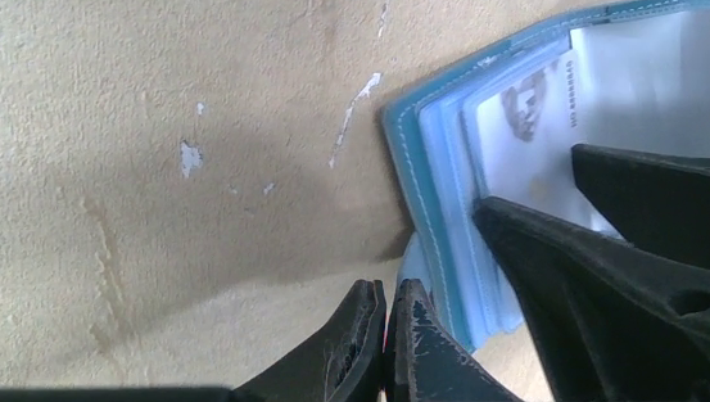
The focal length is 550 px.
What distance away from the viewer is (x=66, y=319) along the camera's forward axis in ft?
0.455

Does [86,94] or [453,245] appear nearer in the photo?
[86,94]

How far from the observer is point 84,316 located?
5.53 inches

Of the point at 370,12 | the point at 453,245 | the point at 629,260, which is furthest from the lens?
the point at 453,245

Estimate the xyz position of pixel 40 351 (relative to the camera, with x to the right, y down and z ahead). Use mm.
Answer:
(-73, 35, 138)

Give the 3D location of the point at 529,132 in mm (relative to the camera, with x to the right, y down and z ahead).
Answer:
(59, -23, 180)

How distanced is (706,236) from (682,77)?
70mm

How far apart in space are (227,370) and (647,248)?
139 mm

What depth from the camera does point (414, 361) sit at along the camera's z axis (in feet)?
0.286

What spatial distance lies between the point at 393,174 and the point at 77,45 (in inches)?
3.56

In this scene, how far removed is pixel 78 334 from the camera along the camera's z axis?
141 mm

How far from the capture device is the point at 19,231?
0.420ft

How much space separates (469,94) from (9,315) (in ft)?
0.421

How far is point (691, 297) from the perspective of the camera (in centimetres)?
10.6

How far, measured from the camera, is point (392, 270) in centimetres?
18.6

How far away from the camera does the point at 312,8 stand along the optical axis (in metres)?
0.145

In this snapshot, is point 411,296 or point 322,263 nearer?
point 411,296

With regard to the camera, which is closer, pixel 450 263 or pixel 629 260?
pixel 629 260

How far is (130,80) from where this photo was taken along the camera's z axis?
129 millimetres

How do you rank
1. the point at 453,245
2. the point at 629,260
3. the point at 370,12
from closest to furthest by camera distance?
1. the point at 629,260
2. the point at 370,12
3. the point at 453,245

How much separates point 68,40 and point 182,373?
90 mm

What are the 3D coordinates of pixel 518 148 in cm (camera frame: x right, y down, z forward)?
(5.4, -1.7, 17.8)

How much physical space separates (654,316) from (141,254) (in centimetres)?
12.1
